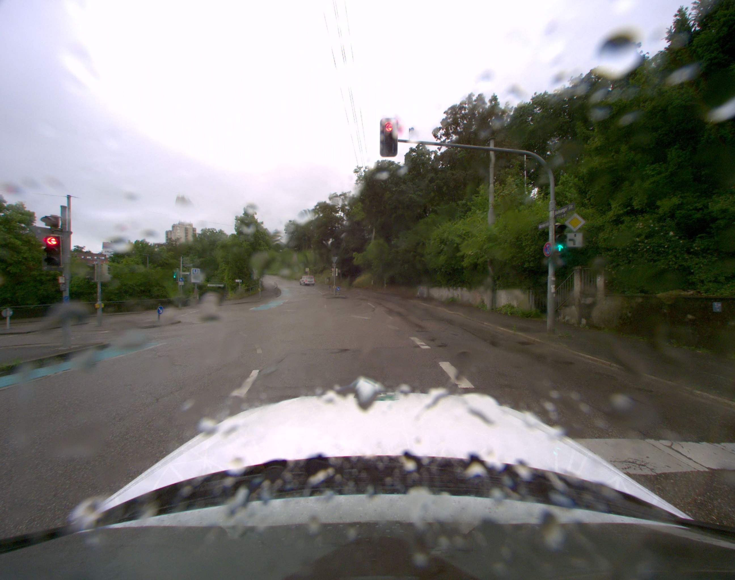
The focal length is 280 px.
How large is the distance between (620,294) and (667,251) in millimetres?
1593

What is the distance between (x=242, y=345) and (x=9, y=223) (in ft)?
89.6

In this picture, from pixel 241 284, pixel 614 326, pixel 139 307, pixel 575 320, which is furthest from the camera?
pixel 241 284

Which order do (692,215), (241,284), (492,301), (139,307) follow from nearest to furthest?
(692,215) → (492,301) → (139,307) → (241,284)

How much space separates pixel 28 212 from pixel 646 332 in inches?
1547

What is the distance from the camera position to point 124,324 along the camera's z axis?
14.2 m

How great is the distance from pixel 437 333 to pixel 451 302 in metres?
12.1

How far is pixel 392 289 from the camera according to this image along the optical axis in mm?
36044

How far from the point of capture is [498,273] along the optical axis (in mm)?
14618

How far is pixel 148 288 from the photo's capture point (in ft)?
79.2

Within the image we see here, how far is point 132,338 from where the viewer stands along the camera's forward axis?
9883 millimetres

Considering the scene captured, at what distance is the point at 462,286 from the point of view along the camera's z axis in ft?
64.4

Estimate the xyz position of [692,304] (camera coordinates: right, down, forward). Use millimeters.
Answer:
(7150, 350, 6157)

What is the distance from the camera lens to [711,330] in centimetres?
579

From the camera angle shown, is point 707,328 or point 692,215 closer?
point 707,328

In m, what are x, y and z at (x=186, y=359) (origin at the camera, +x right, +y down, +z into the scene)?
(-4.26, 1.61, 6.30)

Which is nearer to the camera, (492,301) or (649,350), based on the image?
(649,350)

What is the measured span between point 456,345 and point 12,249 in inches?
1256

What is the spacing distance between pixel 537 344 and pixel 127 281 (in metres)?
29.4

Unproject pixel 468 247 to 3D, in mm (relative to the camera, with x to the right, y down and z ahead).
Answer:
(5744, -2445, 16526)

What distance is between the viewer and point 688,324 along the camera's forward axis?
619cm

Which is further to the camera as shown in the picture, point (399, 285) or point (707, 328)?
point (399, 285)

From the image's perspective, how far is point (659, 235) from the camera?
6926mm
